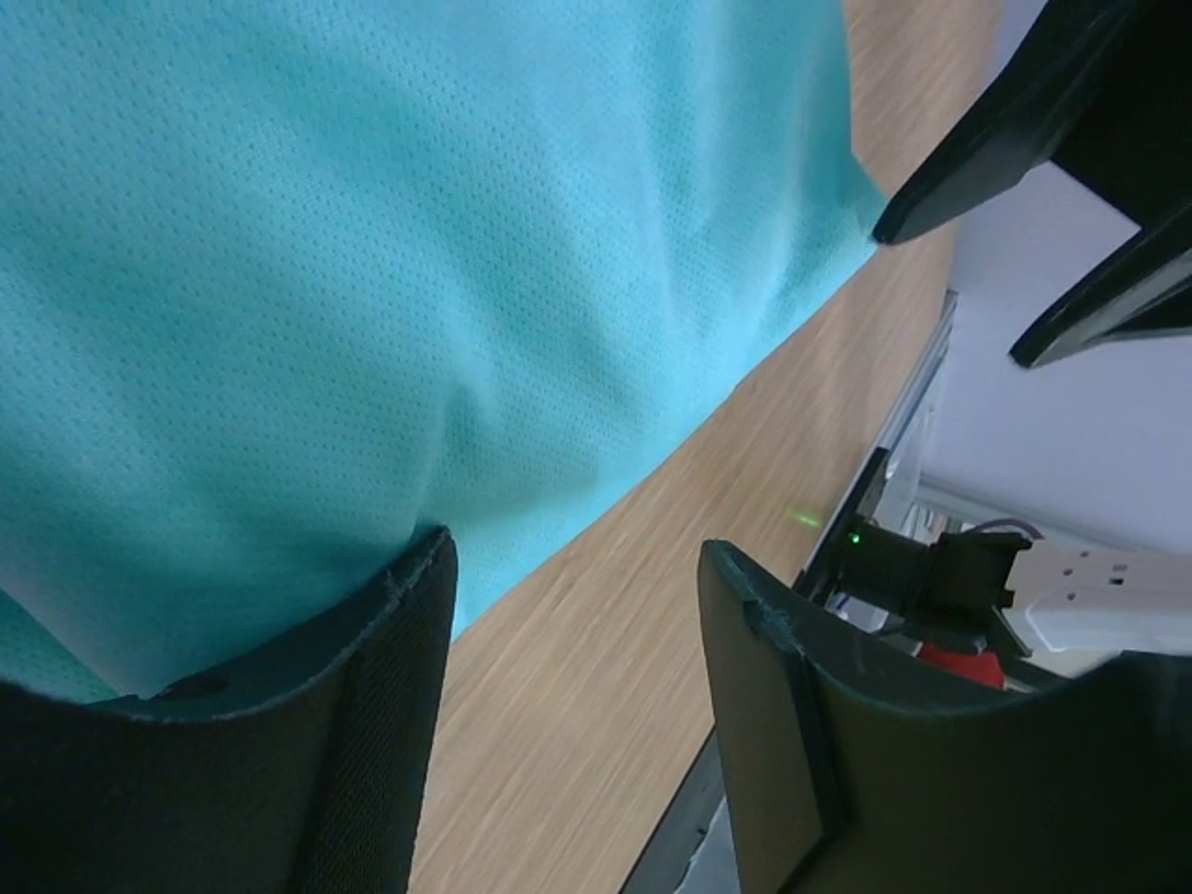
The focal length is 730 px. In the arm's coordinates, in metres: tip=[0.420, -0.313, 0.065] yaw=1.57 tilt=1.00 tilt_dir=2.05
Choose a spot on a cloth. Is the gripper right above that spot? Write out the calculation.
Cloth: pixel (362, 274)
Where the gripper would land: (533, 520)
Offset right in the image ≈ -0.035 m
Offset up in the image ≈ 0.059 m
Image right, in the arm's axes = (cos(yaw), sin(yaw)) = (cos(1.57), sin(1.57)) = (0.001, 1.000)
Image up, in the arm's axes = (-sin(yaw), cos(yaw)) = (-1.000, 0.001)
Move = offset right × image right + offset up × image up = -0.035 × (0.001, 1.000) + 0.059 × (-1.000, 0.001) = (-0.059, -0.035) m
Goal = tip + move = (0.420, -0.313) + (-0.059, -0.035) = (0.361, -0.348) m
Distance to move = √((-0.059)² + (-0.035)²) = 0.069 m
Lined up (within 0.02 m)? 0.069 ≥ 0.02, so no
